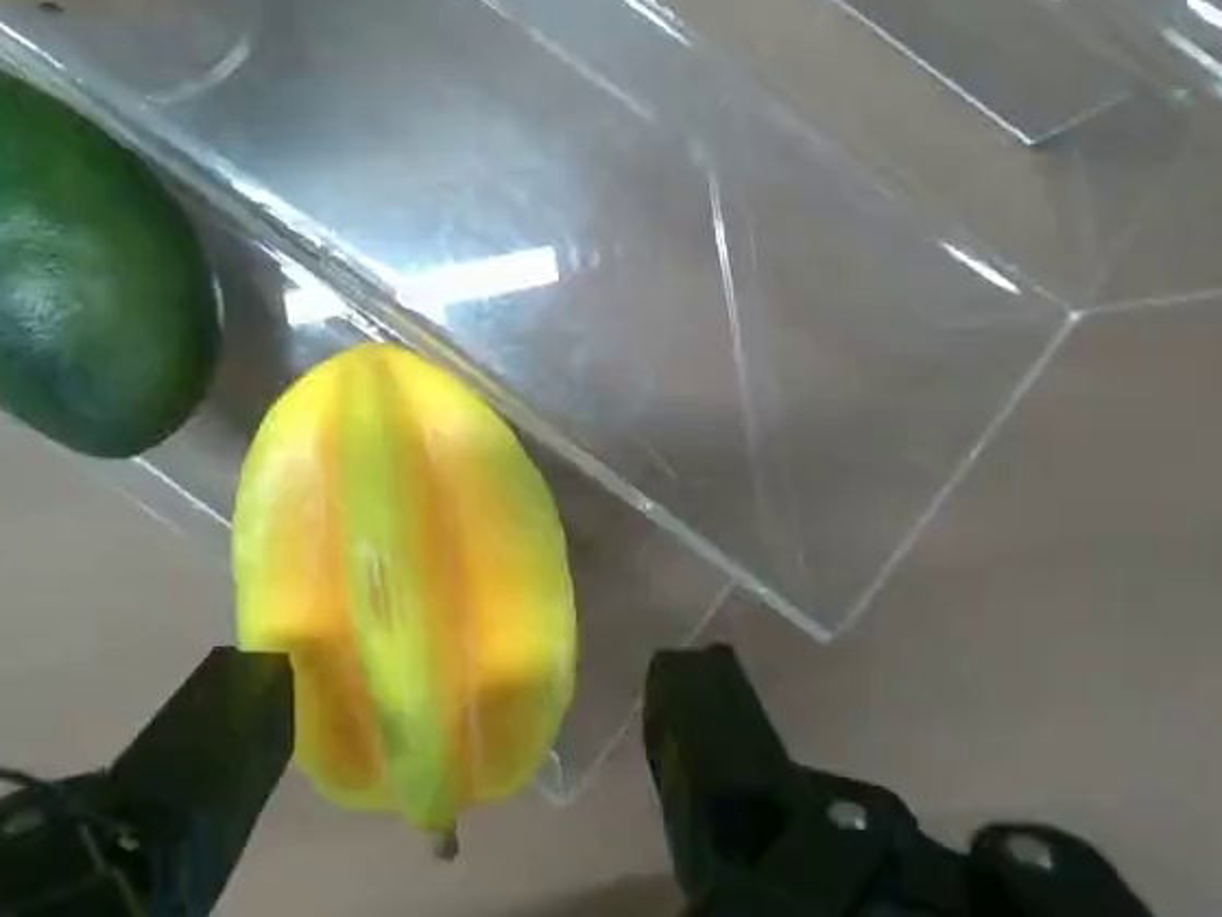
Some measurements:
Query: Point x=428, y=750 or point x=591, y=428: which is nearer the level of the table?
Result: point x=591, y=428
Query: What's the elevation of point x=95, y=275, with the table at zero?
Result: approx. 8.3 cm
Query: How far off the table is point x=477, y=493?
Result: approx. 8.1 cm
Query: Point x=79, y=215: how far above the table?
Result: approx. 8.1 cm
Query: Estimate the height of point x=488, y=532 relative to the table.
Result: approx. 8.2 cm
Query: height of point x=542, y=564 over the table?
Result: approx. 7.6 cm
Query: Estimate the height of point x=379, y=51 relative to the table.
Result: approx. 0.0 cm
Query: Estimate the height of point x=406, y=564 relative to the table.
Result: approx. 9.3 cm
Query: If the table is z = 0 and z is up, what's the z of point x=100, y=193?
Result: approx. 7.7 cm
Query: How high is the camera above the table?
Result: approx. 24.8 cm
